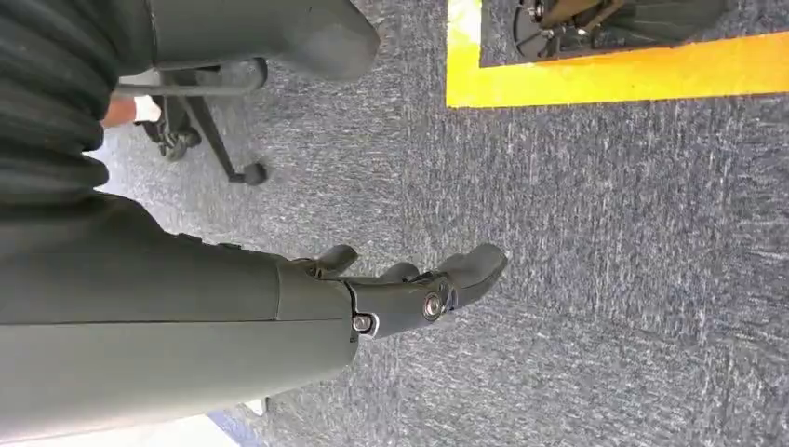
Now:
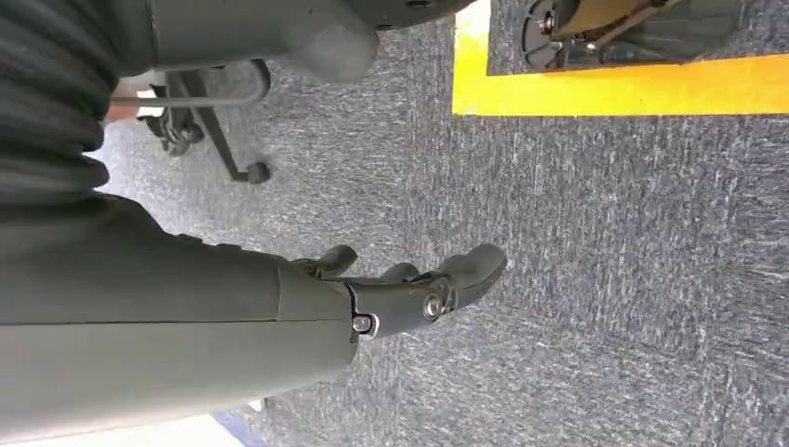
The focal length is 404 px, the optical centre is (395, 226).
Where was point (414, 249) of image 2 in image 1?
[412, 244]
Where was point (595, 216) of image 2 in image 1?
[590, 203]
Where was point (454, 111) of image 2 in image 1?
[448, 104]
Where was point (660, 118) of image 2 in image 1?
[652, 103]
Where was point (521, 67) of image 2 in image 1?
[513, 57]
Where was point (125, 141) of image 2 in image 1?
[123, 148]
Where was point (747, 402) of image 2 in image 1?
[749, 386]
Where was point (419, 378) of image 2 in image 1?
[419, 375]
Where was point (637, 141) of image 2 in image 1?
[631, 126]
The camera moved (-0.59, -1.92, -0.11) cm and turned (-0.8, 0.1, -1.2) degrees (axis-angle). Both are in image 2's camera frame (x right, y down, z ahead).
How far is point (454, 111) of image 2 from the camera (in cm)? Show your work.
Match in image 1: (448, 104)
Lens distortion: small
With the camera's turn undone = (448, 104) rotated by (0.8, -0.1, 1.2) degrees = (450, 99)
Disparity in y = 99 - 111 = -12 px
Pixels from centre = 99 - 226 = -127 px
Depth = (focal length · move down - pixels from centre · move ahead) / disparity = (404 · (-1.92) - (-127) · (-0.11)) / (-12) = (-775.68 - 13.97) / (-12) = -789.65 / (-12) = 65.8 cm
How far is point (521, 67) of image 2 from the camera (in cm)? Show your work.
Match in image 1: (513, 57)
Lens distortion: small
With the camera's turn undone = (513, 57) rotated by (0.8, -0.1, 1.2) degrees = (517, 53)
Disparity in y = 53 - 67 = -14 px
Pixels from centre = 53 - 226 = -173 px
Depth = (focal length · move down - pixels from centre · move ahead) / disparity = (404 · (-1.92) - (-173) · (-0.11)) / (-14) = (-775.68 - 19.03) / (-14) = -794.71 / (-14) = 56.8 cm
